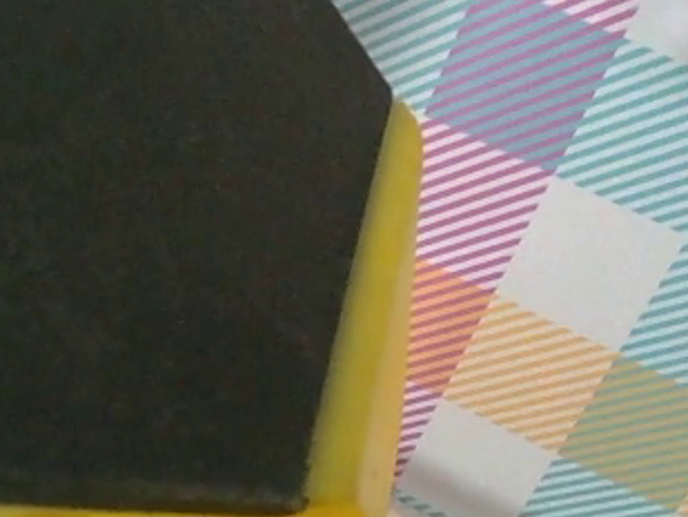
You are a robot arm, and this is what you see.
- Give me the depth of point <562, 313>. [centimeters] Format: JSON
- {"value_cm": 56.3}
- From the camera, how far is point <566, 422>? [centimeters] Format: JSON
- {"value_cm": 58.7}
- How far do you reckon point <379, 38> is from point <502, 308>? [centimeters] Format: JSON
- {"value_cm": 18.8}
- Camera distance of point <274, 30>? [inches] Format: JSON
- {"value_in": 2.8}
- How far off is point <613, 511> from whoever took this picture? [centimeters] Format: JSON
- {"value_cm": 59.8}
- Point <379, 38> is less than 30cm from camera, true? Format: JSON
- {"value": false}
